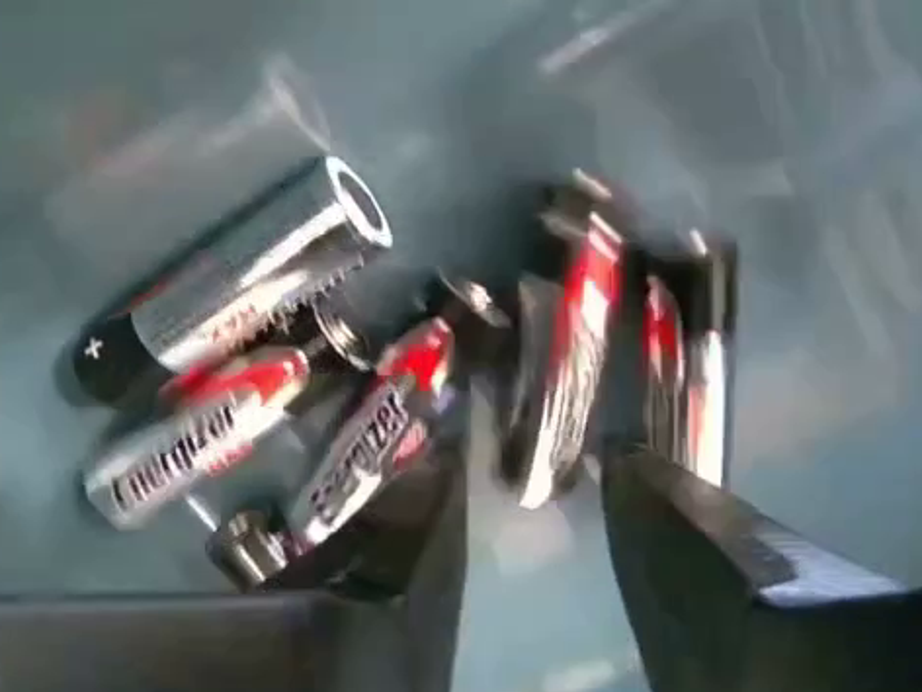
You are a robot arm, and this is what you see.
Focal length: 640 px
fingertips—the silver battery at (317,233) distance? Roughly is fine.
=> 5 centimetres
